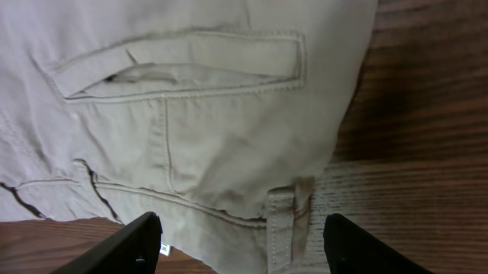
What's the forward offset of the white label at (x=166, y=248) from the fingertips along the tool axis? 5.8 centimetres.
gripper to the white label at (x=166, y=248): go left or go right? Left.
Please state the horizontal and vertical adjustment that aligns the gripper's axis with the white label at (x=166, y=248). 5.6 centimetres to the left and 8.0 centimetres down.
